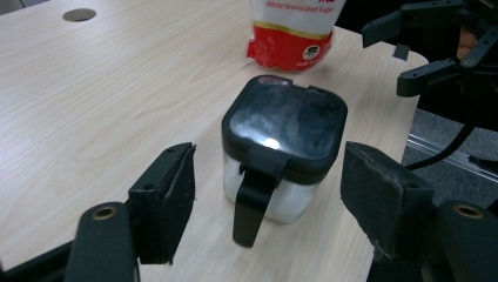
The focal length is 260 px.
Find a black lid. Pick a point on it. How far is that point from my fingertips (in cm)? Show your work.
Where the fingertips would meet: pixel (270, 158), depth ≈ 11.4 cm
Black lid: pixel (285, 118), depth ≈ 16.3 cm
Forward = object depth - fingertip depth = 16.3 - 11.4 = 4.9 cm
Right of the fingertips ≈ 1.4 cm
Down from the fingertips ≈ -2.2 cm
Distance = √(forward² + right² + down²) = √(4.9² + 1.4² + (-2.2)²) = 5.6 cm
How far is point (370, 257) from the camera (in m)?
0.197
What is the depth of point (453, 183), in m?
1.002
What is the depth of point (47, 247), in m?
0.185
